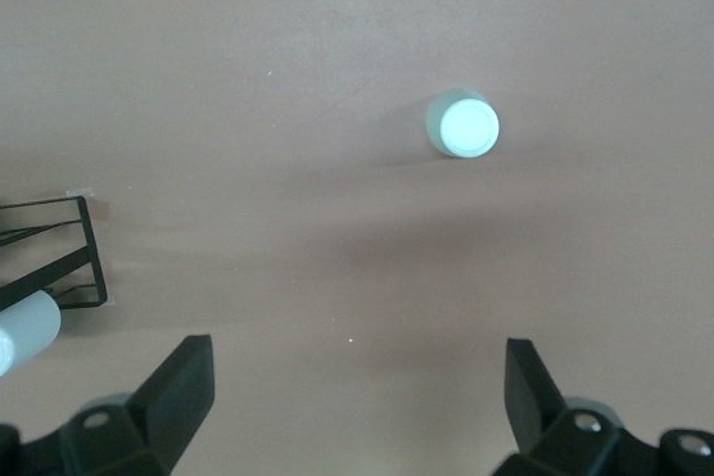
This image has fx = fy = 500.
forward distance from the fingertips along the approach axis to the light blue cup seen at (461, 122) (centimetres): 31
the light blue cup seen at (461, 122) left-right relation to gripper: right
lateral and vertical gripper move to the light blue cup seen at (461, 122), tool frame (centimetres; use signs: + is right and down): [7, -7]
